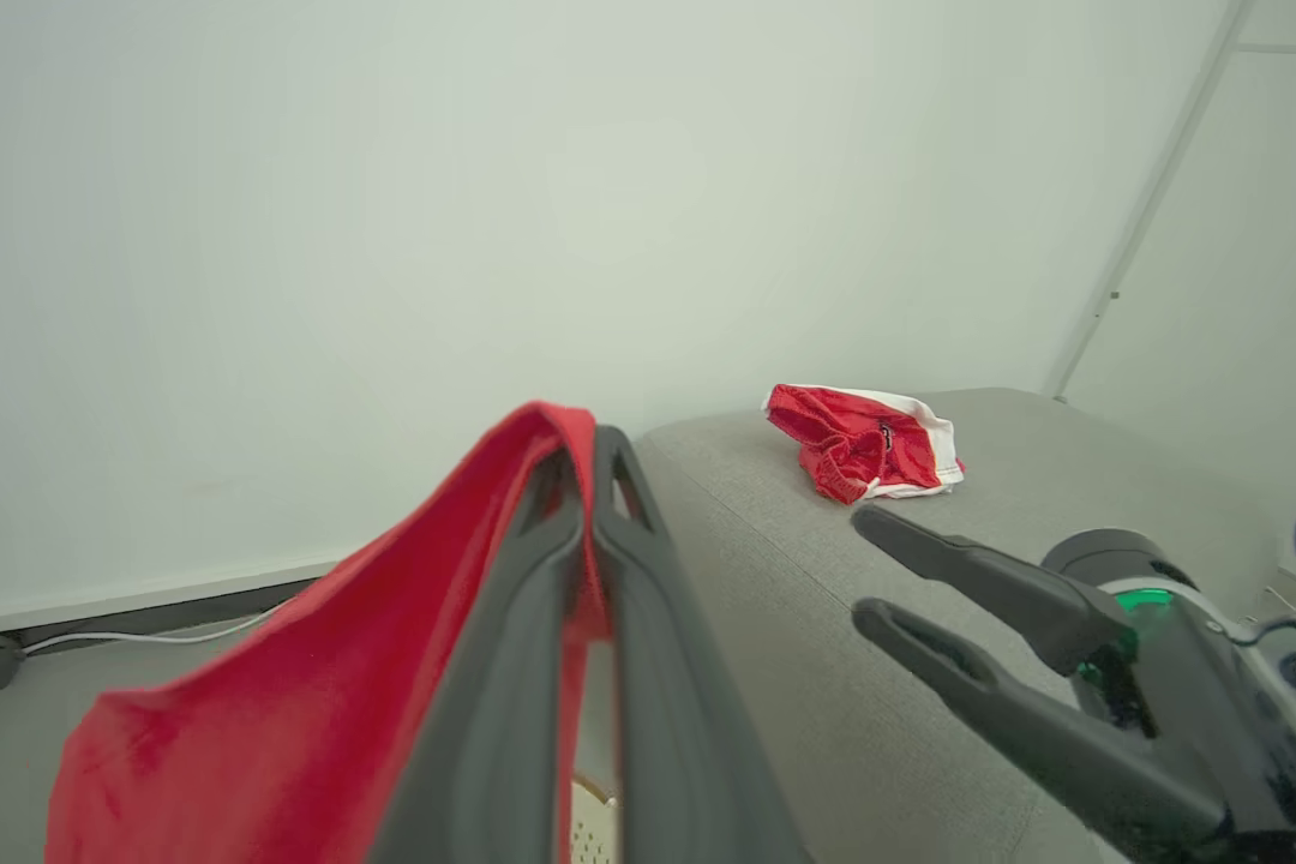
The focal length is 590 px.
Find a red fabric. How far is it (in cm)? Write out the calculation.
Pixel: (835, 421)
Edges: (789, 435), (935, 469)
Span in pixels = sqrt((935 - 789)^2 + (469 - 435)^2) = 150 px
Actual span: about 15.5 cm
Depth = focal length * actual span / span in pixels = 590 * 15.5 / 150 = 61.0 cm
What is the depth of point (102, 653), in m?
0.652
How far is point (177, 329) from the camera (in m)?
0.562
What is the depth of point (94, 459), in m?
0.579
